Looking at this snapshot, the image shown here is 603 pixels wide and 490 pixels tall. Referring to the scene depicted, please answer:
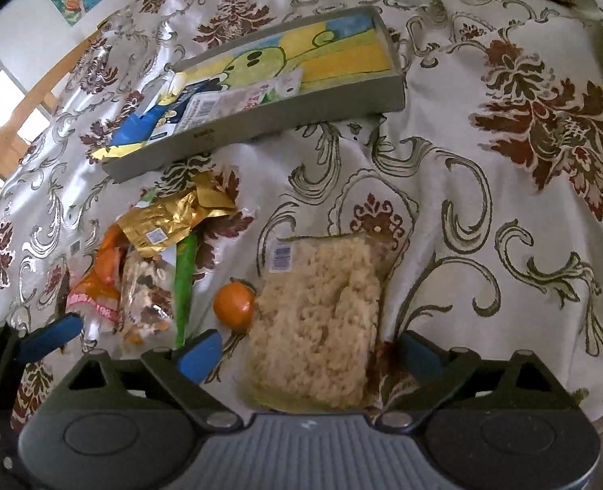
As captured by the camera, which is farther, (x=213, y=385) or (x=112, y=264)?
(x=112, y=264)

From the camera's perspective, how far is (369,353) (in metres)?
0.14

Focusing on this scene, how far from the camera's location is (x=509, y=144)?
17.7cm

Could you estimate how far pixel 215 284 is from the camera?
222 mm

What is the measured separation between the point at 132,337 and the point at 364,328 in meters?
0.15

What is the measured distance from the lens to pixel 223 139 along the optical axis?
27.2cm

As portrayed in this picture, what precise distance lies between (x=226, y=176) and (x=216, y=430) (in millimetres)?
244

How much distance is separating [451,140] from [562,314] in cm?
15.0

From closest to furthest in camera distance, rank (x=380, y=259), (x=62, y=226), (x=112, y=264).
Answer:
(x=380, y=259), (x=112, y=264), (x=62, y=226)

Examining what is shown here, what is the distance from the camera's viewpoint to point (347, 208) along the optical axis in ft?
0.66

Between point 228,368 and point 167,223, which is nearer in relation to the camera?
point 228,368

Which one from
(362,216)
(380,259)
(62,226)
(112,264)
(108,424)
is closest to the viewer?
(108,424)

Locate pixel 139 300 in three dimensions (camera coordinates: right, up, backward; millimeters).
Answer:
(-113, -37, -182)

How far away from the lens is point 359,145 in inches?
8.57

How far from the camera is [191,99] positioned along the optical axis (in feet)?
1.14

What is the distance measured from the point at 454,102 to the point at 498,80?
0.06m

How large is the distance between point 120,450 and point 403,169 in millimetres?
214

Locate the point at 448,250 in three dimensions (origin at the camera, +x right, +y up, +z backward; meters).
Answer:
(0.087, -0.002, -0.162)

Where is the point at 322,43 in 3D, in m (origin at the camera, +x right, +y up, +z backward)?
(0.026, 0.281, -0.345)

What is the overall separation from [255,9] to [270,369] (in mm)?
635

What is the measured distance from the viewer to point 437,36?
267 mm

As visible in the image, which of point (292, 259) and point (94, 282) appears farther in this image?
point (94, 282)

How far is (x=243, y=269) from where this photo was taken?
0.22 metres
